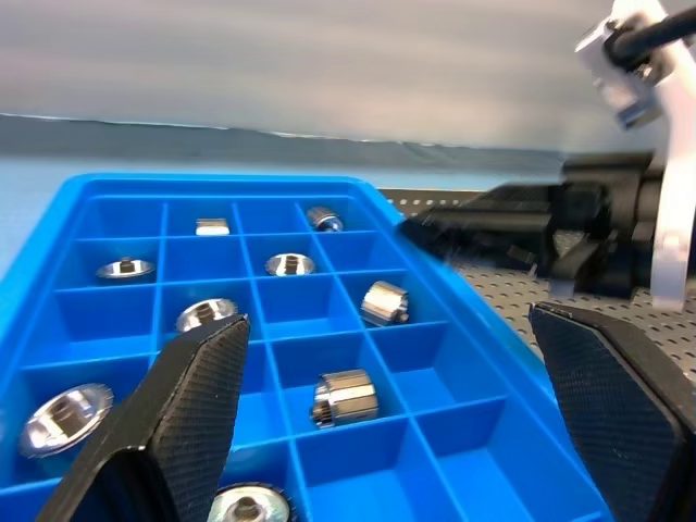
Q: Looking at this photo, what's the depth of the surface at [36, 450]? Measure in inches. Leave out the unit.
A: 6
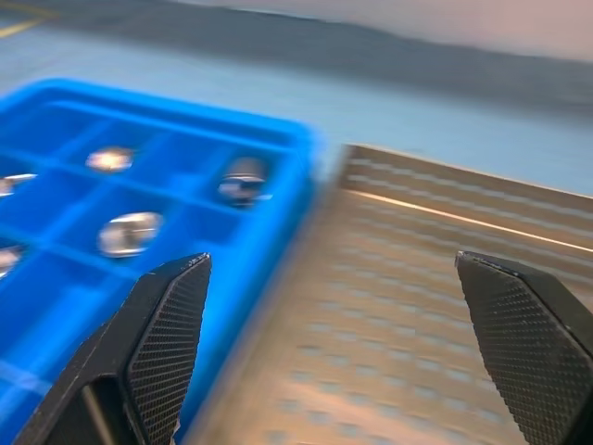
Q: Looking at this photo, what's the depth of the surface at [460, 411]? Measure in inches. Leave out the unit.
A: 7
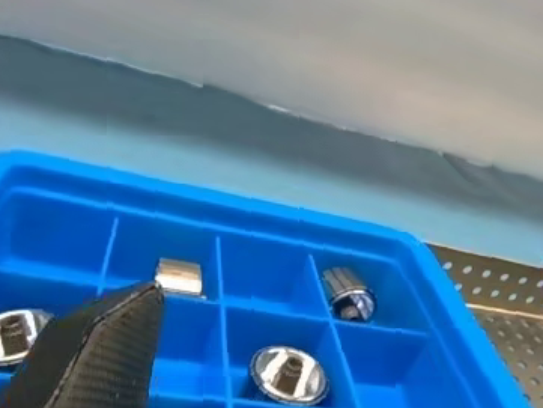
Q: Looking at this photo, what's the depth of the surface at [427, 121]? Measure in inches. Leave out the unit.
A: 26
